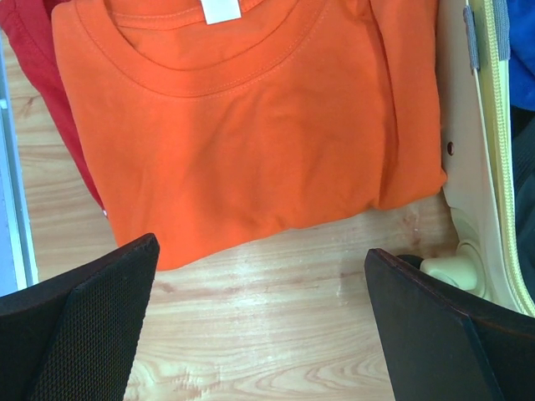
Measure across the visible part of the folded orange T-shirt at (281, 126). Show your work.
Actual size: about 25.5 cm
Edge pixels: (79, 136), (439, 120)
Size in pixels = sqrt((439 - 79)^2 + (136 - 120)^2) = 360 px
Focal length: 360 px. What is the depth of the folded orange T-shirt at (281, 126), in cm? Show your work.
Depth = focal length * actual size / size in pixels = 360 * 25.5 / 360 = 25.5 cm
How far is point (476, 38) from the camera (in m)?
0.180
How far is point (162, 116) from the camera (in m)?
0.271
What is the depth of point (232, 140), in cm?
26.9
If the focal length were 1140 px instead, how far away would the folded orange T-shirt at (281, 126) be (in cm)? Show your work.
Depth = focal length * actual size / size in pixels = 1140 * 25.5 / 360 = 80.8 cm
